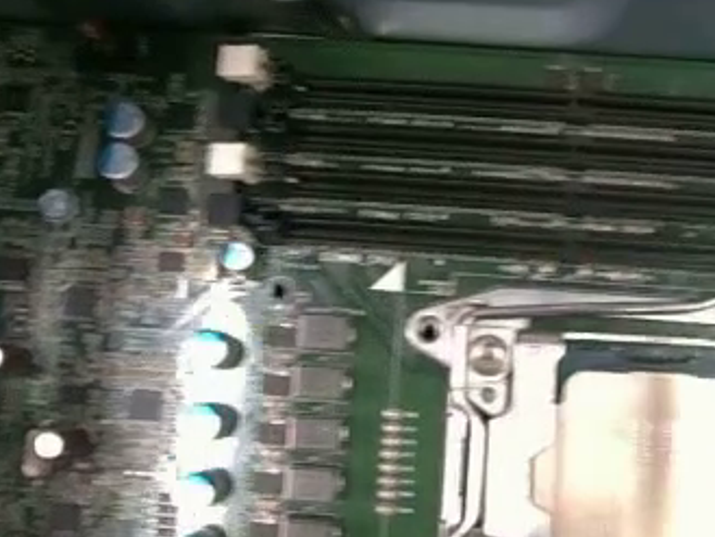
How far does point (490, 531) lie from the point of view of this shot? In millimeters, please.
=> 170 mm
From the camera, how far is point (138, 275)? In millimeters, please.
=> 191 mm
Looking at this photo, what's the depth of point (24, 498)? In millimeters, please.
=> 187 mm
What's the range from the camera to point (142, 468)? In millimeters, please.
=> 185 mm
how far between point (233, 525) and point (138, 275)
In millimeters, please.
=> 57 mm
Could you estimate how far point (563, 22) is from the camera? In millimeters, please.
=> 184 mm
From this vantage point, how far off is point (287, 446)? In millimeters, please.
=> 178 mm
